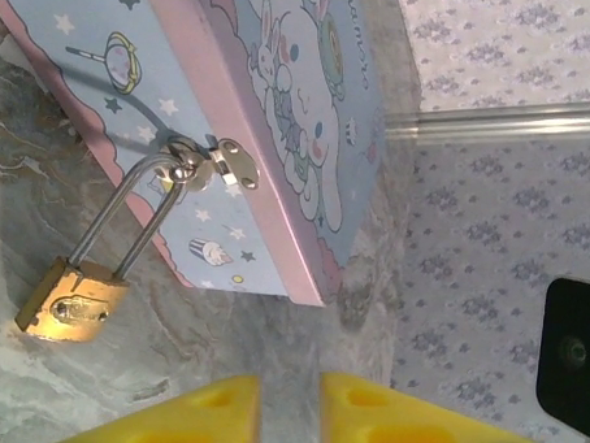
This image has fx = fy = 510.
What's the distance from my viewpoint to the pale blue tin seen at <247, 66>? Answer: The camera is 0.151 m from the pale blue tin seen at <247, 66>.
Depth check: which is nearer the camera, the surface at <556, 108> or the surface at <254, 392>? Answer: The closer one is the surface at <254, 392>.
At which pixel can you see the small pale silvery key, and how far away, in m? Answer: I can't tell, because I don't see any small pale silvery key.
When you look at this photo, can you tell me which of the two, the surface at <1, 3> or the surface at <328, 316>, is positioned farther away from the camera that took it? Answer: The surface at <328, 316>.
